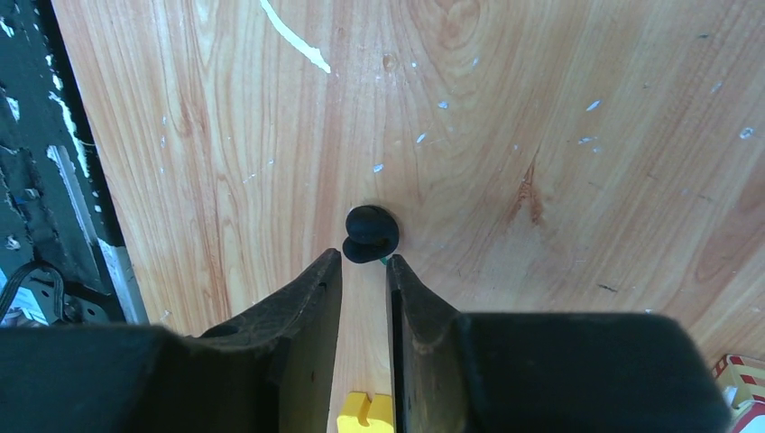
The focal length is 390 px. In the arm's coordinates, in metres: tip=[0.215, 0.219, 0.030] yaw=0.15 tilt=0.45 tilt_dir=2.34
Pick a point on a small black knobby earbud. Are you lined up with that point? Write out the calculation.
Small black knobby earbud: at (370, 244)
Spot straight below the gripper: (370, 247)
Offset right in the image ≈ -0.001 m
Offset up in the image ≈ 0.000 m
Image right, in the arm's axes = (cos(yaw), sin(yaw)) = (cos(0.15), sin(0.15)) = (0.989, 0.149)
Image up, in the arm's axes = (-sin(yaw), cos(yaw)) = (-0.149, 0.989)
Move = offset right × image right + offset up × image up = -0.001 × (0.989, 0.149) + 0.000 × (-0.149, 0.989) = (-0.001, 0.000) m
Target = tip + move = (0.215, 0.219) + (-0.001, 0.000) = (0.214, 0.219) m
Length of the move = √((-0.001)² + 0.000²) = 0.001 m
Lined up (within 0.02 m)? 0.001 < 0.02, so yes
